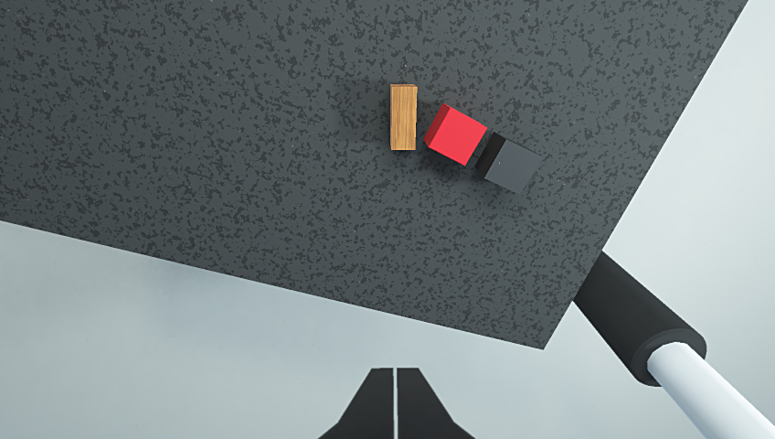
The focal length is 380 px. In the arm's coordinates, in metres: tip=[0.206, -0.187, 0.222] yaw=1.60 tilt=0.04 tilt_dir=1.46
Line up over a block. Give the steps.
Block: at (403, 116)
Going straight down, the gripper lands at: (381, 149)
Gap right in the picture ≈ 0.019 m
Gap up in the picture ≈ 0.034 m
Picture right, in the arm's axes = (cos(yaw), sin(yaw)) = (cos(1.60), sin(1.60)) = (-0.029, 1.000)
Picture up, in the arm's axes = (-sin(yaw), cos(yaw)) = (-1.000, -0.029)
Move = gap right × picture right + gap up × picture up = 0.019 × (-0.029, 1.000) + 0.034 × (-1.000, -0.029) = (-0.035, 0.018) m
Target = tip + move = (0.206, -0.187) + (-0.035, 0.018) = (0.171, -0.169) m
Distance to move = √((-0.035)² + 0.018²) = 0.039 m
Already lined up (within 0.02 m)? 0.039 ≥ 0.02, so no
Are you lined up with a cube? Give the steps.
Cube: at (454, 134)
Going straight down, the gripper lands at: (381, 149)
Gap right in the picture ≈ 0.063 m
Gap up in the picture ≈ 0.019 m
Picture right, in the arm's axes = (cos(yaw), sin(yaw)) = (cos(1.60), sin(1.60)) = (-0.029, 1.000)
Picture up, in the arm's axes = (-sin(yaw), cos(yaw)) = (-1.000, -0.029)
Move = gap right × picture right + gap up × picture up = 0.063 × (-0.029, 1.000) + 0.019 × (-1.000, -0.029) = (-0.021, 0.062) m
Target = tip + move = (0.206, -0.187) + (-0.021, 0.062) = (0.185, -0.125) m
Distance to move = √((-0.021)² + 0.062²) = 0.065 m
Lined up (within 0.02 m)? 0.065 ≥ 0.02, so no
